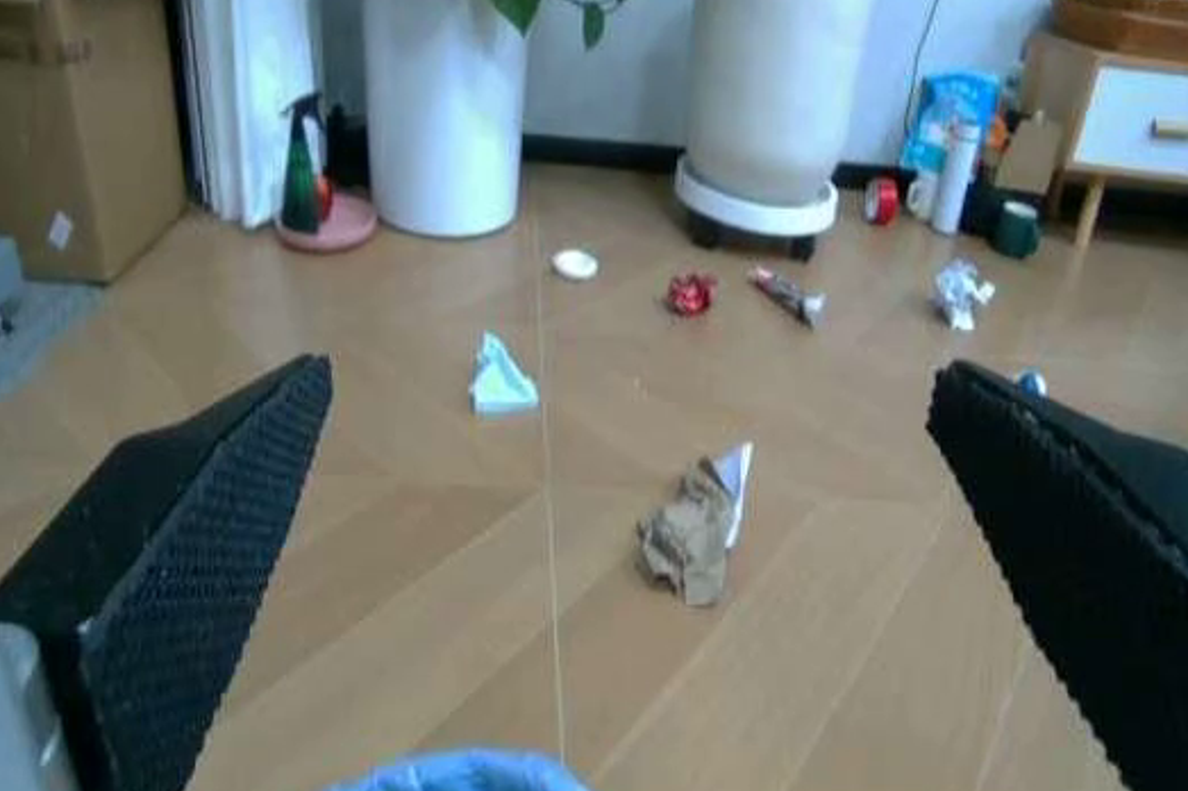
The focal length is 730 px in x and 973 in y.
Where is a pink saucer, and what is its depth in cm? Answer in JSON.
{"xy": [346, 228], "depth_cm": 160.5}
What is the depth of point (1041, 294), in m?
1.707
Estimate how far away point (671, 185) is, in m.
2.057
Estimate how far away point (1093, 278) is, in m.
1.821
